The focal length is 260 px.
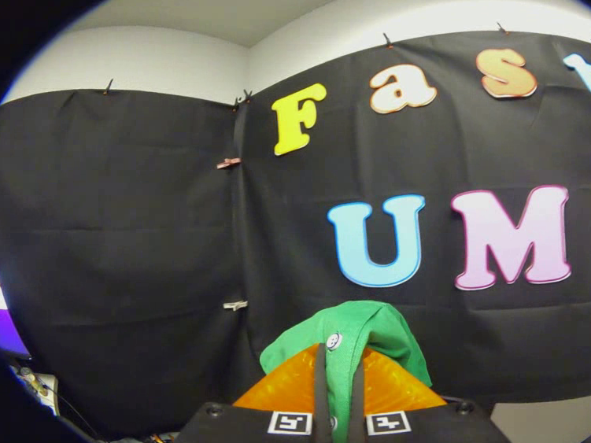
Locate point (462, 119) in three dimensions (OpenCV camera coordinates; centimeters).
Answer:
(49.9, -38.6, 62.5)

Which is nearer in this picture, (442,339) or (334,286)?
(442,339)

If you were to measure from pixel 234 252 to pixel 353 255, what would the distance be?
56.7cm

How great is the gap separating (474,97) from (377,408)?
927 millimetres

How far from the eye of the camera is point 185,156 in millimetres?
1094

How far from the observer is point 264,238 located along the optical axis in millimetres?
1108

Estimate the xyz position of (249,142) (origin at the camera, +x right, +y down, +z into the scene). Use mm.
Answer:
(-245, -455, 1232)

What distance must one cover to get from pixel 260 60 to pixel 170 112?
93.6cm

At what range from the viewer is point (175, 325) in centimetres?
88.7

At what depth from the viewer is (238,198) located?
3.942 feet

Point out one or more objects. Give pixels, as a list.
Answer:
- green garment (353, 336)

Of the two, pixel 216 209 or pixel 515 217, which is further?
pixel 216 209

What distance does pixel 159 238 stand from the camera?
3.064 feet

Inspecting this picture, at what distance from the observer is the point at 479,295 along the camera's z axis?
564mm

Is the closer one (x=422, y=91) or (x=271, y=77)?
(x=422, y=91)

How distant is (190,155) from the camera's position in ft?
3.652

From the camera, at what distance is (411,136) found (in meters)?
0.732

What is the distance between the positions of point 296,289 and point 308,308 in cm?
9.6
